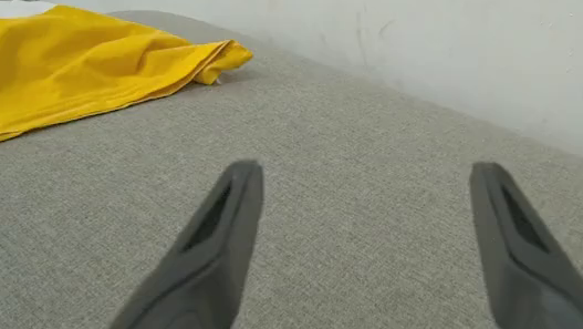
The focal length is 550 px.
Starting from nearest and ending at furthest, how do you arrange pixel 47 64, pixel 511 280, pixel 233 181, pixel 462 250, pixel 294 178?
pixel 511 280 → pixel 233 181 → pixel 462 250 → pixel 294 178 → pixel 47 64

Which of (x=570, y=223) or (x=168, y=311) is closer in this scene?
(x=168, y=311)

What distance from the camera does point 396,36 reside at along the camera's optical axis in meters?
0.576

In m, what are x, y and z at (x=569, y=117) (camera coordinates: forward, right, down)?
(0.476, 0.253, -0.041)

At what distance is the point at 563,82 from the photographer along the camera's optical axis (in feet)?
1.521

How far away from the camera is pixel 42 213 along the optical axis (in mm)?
327

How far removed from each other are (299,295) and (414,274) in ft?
0.185

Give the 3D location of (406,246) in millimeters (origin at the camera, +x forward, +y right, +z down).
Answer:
(285, 59, 42)

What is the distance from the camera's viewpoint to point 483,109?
537 millimetres

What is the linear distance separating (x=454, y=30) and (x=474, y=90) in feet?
0.213

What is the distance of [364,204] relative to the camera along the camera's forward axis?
314mm

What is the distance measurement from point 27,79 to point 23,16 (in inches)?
2.25

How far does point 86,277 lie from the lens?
286 mm

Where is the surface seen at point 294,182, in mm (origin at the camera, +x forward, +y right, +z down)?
(335, 1, 10)

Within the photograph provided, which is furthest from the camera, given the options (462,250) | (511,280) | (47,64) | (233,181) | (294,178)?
(47,64)

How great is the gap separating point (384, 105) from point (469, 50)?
0.503ft

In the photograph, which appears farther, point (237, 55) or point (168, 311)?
point (237, 55)

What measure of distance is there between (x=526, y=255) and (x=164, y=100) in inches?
14.98

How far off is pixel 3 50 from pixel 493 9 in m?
0.408

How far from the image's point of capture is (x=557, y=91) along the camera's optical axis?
0.473 m

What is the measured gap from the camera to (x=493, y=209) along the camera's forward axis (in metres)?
0.090

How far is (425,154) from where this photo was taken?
36.3 centimetres

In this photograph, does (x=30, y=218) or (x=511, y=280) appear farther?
(x=30, y=218)
